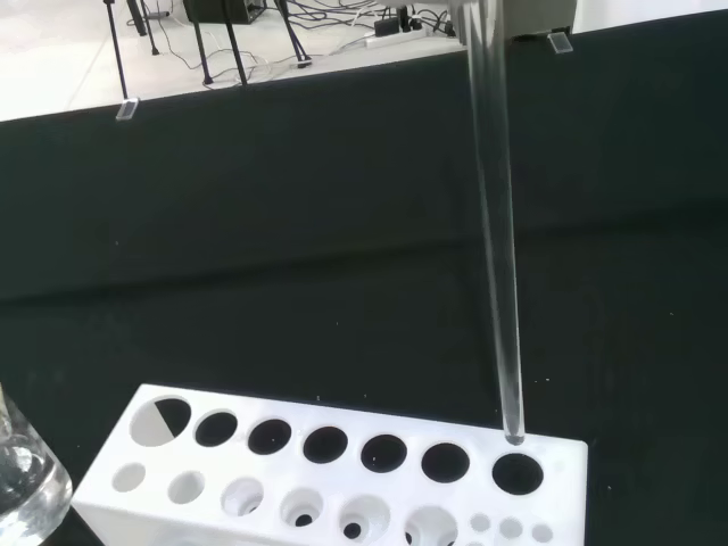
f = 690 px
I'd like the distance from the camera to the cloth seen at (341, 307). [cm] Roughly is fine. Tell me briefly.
Around 52 cm.

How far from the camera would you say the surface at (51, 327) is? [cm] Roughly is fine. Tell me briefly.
It's 55 cm away.

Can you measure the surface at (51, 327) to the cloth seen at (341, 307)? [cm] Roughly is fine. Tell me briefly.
It's about 23 cm.

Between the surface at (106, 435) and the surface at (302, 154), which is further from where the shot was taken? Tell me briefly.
The surface at (302, 154) sits farther back.

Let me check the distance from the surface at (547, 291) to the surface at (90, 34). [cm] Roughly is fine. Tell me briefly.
Close to 290 cm.

